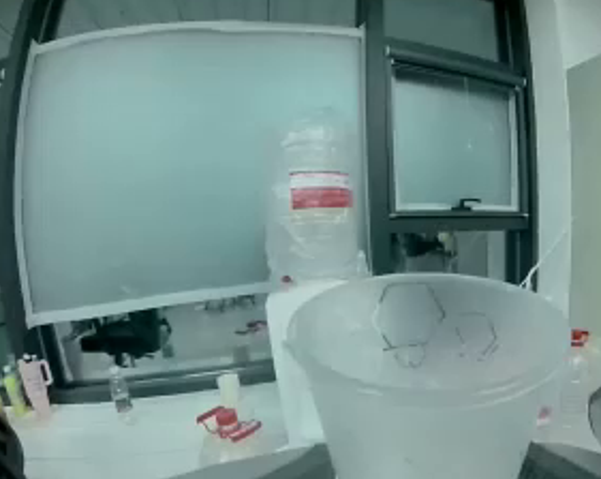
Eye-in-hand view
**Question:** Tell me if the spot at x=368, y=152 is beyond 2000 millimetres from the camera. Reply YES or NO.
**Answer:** NO

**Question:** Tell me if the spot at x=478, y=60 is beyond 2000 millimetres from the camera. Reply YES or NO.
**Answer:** NO

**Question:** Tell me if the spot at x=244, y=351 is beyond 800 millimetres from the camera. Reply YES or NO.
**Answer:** YES

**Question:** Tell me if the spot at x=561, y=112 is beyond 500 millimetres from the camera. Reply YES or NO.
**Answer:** YES

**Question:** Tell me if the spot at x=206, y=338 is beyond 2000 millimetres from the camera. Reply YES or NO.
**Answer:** NO

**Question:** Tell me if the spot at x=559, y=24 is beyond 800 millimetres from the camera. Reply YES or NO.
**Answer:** YES

